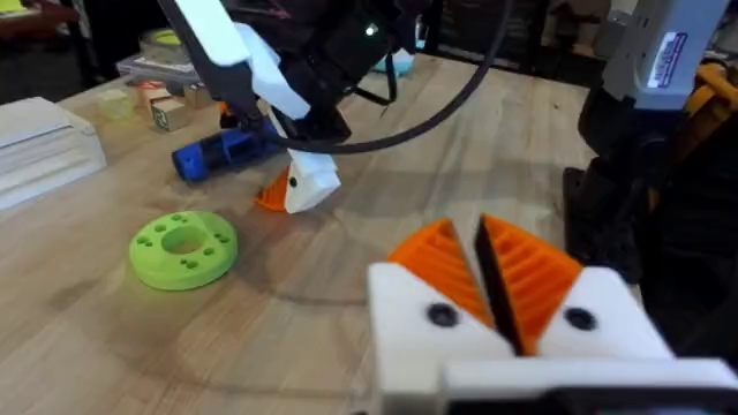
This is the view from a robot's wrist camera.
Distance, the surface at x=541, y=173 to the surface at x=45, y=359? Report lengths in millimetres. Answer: roughly 556 mm
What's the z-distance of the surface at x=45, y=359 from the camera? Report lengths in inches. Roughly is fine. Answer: roughly 12 in
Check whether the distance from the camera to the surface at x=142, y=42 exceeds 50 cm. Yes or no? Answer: yes
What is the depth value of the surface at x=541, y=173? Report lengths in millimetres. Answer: roughly 565 mm
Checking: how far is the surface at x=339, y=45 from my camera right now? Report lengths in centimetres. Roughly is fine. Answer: roughly 34 cm
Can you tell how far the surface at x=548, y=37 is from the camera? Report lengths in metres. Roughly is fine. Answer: roughly 1.68 m
